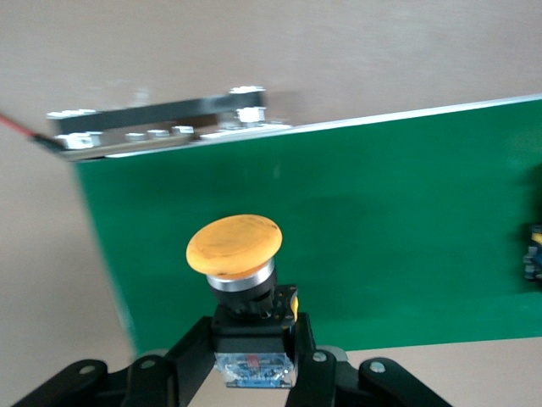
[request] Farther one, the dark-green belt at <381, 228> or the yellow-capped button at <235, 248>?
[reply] the dark-green belt
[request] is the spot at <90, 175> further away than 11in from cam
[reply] nope
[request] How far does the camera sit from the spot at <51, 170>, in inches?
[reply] 10.5in
